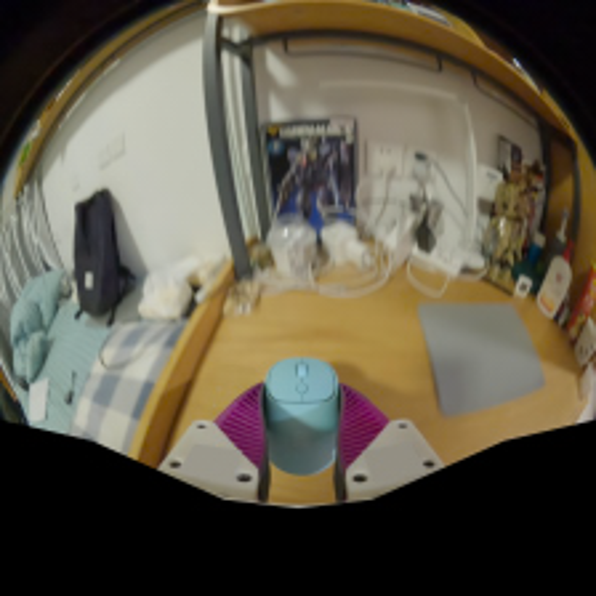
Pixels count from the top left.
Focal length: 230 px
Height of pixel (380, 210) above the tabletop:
6.8cm
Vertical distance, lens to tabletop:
27.3cm
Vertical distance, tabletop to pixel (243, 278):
1.8cm
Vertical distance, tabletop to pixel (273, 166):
20.1cm
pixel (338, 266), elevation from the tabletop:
0.0cm
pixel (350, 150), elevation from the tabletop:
23.0cm
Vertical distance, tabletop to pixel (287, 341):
0.0cm
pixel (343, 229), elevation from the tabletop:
6.1cm
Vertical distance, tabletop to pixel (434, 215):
10.7cm
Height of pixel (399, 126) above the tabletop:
29.5cm
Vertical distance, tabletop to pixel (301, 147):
23.7cm
